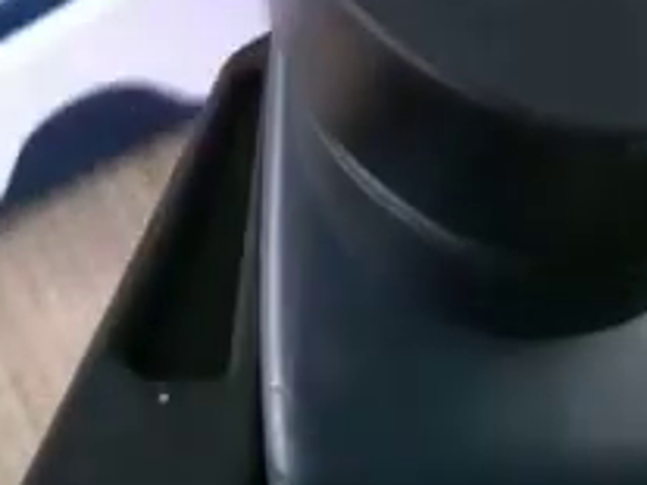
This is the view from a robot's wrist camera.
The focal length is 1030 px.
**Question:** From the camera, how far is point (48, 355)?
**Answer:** Point (48, 355) sits 0.244m from the camera.

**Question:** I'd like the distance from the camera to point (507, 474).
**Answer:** Point (507, 474) is at a depth of 0.070m.

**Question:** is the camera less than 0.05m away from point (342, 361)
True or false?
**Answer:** False.

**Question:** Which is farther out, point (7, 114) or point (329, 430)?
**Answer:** When point (7, 114) and point (329, 430) are compared by camera distance, the farther is point (7, 114).

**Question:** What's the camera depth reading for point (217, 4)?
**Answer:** The camera is separated from point (217, 4) by 0.237m.

